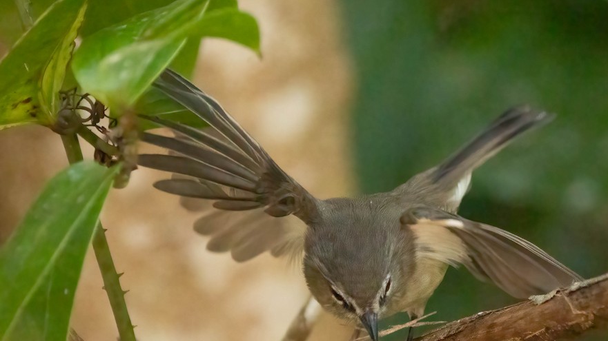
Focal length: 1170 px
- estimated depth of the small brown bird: 36 cm.
